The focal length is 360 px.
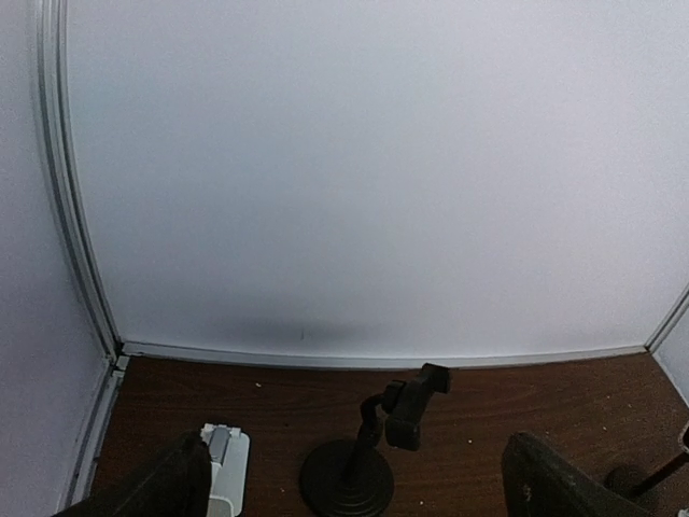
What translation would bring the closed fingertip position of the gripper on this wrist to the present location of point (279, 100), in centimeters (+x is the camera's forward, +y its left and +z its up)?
(24.2, 7.7, 22.4)

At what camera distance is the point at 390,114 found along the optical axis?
0.358 meters

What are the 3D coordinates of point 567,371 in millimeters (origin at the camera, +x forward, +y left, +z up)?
(602, -415, -197)

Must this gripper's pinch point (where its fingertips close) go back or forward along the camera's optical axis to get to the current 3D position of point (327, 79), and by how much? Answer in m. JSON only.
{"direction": "forward", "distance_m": 0.235}

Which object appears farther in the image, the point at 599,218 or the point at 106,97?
the point at 599,218

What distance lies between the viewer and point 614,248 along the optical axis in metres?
0.512

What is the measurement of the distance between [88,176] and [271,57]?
25.5 centimetres

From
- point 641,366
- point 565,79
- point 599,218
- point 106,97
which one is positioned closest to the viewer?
point 106,97

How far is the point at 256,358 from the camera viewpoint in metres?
0.518

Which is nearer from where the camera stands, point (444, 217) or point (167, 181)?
point (167, 181)

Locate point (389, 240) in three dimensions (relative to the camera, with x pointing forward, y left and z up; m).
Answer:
(0.450, -0.044, 0.036)

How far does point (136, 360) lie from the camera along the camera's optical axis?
46.3cm

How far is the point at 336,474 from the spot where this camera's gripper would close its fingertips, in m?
0.341

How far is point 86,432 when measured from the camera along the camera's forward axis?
0.351 metres

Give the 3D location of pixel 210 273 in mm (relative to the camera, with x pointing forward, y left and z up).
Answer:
(443, 185, -5)

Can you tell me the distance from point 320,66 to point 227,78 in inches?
3.68

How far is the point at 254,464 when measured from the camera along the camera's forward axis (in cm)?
38.2

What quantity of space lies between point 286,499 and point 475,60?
529 millimetres

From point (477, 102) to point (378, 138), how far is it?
0.120 metres

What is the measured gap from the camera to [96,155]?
33.0cm

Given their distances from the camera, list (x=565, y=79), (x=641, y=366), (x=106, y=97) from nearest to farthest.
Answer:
(x=106, y=97) < (x=565, y=79) < (x=641, y=366)

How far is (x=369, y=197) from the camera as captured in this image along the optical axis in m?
0.412

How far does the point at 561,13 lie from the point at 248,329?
0.583 meters

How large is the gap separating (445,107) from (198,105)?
26.1cm

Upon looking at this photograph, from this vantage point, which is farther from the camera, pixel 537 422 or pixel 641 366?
pixel 641 366

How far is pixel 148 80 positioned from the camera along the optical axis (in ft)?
0.973

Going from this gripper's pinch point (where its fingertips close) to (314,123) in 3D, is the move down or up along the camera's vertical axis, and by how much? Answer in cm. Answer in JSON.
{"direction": "up", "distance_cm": 20.4}
